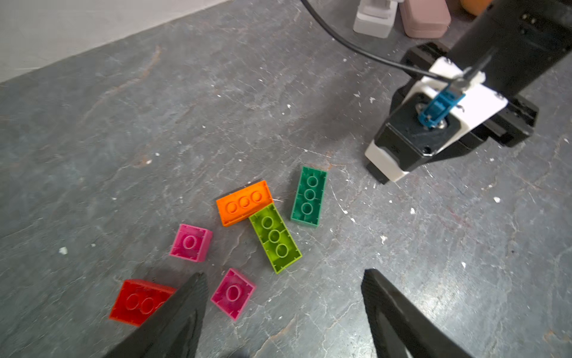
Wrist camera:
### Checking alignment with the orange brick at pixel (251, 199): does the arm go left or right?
Left.

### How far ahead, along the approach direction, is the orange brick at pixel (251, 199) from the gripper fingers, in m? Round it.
0.14 meters.

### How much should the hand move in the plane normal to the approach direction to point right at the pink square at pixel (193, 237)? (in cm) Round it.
10 centimeters left, 7 centimeters down.

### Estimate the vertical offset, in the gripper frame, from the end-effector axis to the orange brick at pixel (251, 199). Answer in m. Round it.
0.05 meters down.

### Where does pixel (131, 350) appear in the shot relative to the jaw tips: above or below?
Below.

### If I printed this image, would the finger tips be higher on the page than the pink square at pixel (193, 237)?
Nope.

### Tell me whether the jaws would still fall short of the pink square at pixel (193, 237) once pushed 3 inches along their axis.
Yep.

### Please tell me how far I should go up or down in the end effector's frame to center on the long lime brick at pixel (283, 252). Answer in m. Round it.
0.08 meters down.

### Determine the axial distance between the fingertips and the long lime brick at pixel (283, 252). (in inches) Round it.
4 inches.

